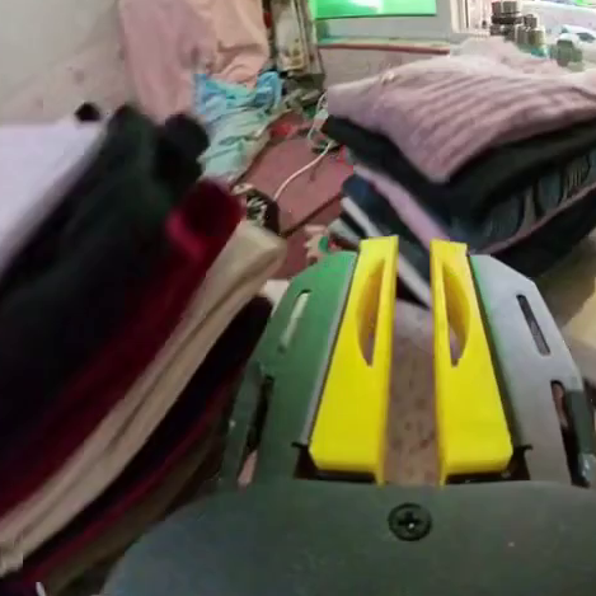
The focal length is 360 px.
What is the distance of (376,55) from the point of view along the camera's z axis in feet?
3.380

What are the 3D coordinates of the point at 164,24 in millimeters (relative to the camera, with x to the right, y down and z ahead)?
(-653, -1080, 1224)

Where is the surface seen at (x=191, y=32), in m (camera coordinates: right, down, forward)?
(-0.501, -0.997, 1.181)

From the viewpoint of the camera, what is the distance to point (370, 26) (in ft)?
3.633

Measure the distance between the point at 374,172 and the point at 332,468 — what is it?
0.372m

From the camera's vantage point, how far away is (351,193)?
1.420 feet

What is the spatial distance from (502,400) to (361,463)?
3.2cm

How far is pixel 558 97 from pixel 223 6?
141.2cm

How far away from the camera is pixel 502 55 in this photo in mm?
327

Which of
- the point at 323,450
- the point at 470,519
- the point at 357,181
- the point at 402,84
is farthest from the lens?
the point at 357,181

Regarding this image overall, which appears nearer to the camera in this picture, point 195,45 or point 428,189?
point 428,189

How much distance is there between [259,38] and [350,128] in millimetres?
1230

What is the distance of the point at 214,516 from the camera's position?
57 millimetres

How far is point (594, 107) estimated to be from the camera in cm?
23.2

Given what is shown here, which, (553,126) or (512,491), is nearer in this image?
(512,491)

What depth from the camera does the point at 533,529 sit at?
42mm

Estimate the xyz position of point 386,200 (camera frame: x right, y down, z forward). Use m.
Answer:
(0.095, -0.108, 0.376)

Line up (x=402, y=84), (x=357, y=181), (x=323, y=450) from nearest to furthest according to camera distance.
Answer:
(x=323, y=450)
(x=402, y=84)
(x=357, y=181)

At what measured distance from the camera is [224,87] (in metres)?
1.248

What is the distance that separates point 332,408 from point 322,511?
2.4cm

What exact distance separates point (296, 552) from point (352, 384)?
0.038 metres

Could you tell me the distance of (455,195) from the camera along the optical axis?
9.70 inches

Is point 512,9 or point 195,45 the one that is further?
point 195,45
